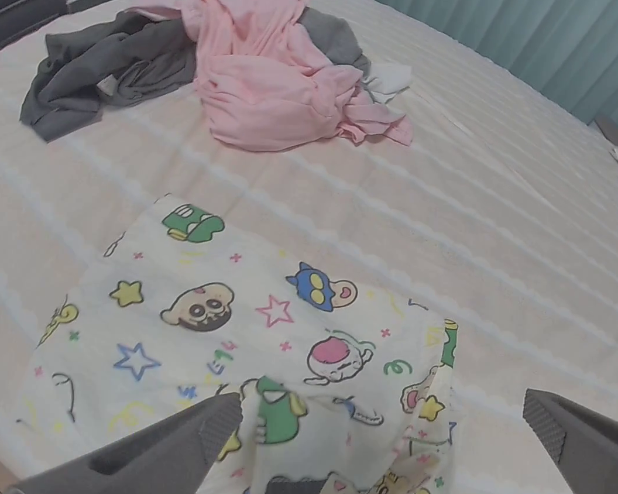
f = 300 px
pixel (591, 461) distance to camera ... 4.0 cm
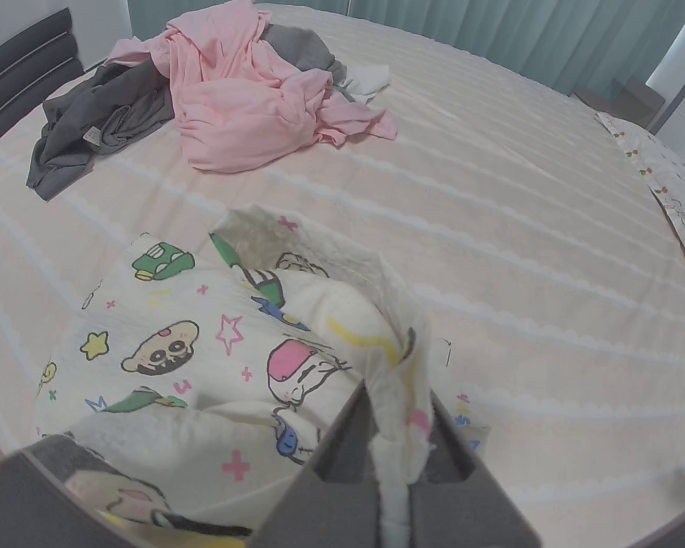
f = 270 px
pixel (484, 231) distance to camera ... 28.4 cm
